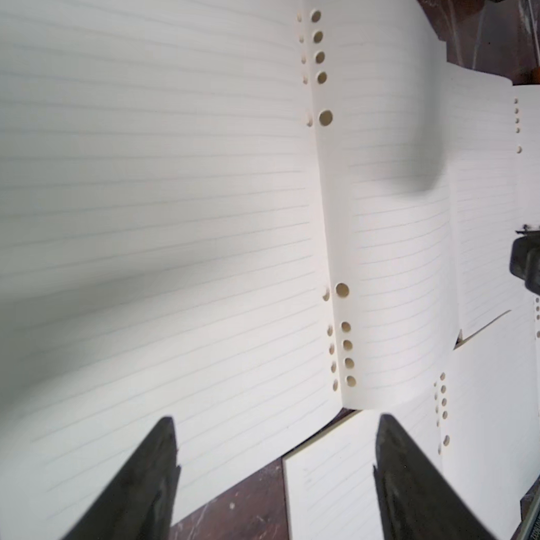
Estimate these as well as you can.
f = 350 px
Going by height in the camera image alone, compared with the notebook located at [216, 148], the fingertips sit lower.
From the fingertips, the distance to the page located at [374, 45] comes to 0.174 metres.
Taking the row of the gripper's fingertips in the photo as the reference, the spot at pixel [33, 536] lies below it.
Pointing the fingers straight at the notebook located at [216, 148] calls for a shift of 0.025 metres to the left and 0.052 metres up.
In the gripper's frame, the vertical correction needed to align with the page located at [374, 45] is 0.089 metres up.
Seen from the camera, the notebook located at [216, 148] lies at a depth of 0.148 metres.
